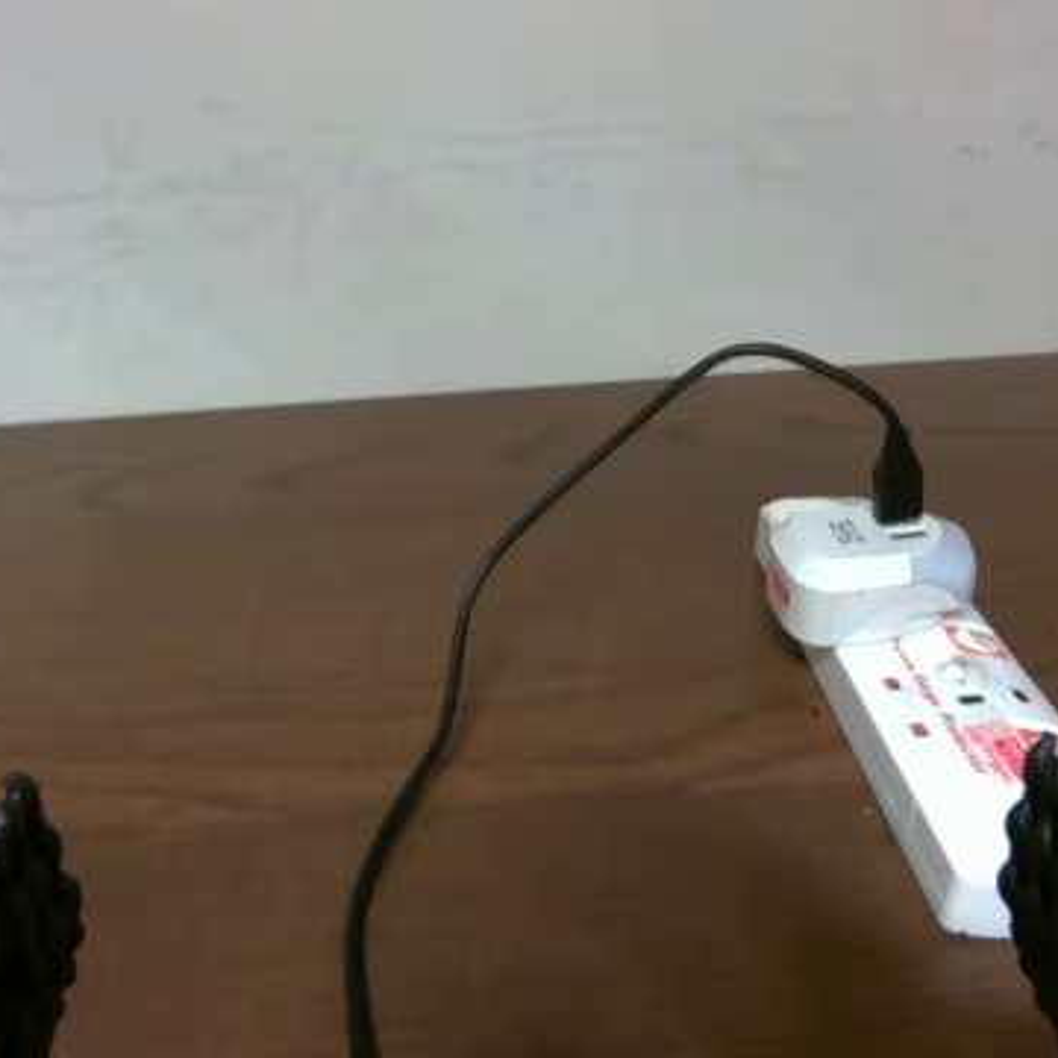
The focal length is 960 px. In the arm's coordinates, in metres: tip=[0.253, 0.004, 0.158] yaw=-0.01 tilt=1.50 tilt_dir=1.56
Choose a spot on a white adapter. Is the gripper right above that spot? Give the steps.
White adapter: at (944, 709)
Spot straight below the gripper: below the image
Error right in the image ≈ 0.128 m
Error up in the image ≈ 0.170 m
Image right, in the arm's axes = (cos(yaw), sin(yaw)) = (cos(-0.01), sin(-0.01)) = (1.000, -0.010)
Image up, in the arm's axes = (-sin(yaw), cos(yaw)) = (0.010, 1.000)
Move = error right × image right + error up × image up = 0.128 × (1.000, -0.010) + 0.170 × (0.010, 1.000) = (0.130, 0.169) m
Goal = tip + move = (0.253, 0.004) + (0.130, 0.169) = (0.383, 0.173) m
Length of the move = √(0.130² + 0.169²) = 0.213 m
Lined up (within 0.02 m)? 0.213 ≥ 0.02, so no
